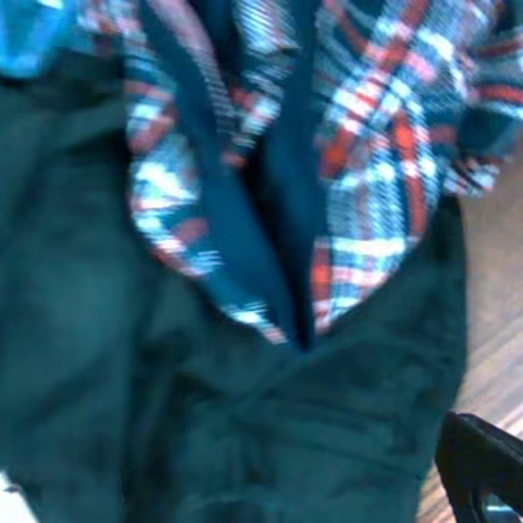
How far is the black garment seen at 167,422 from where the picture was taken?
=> 19.6 centimetres
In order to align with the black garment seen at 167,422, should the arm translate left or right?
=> Left
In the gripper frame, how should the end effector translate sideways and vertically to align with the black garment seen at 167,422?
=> Left: 2.4 centimetres, down: 7.2 centimetres
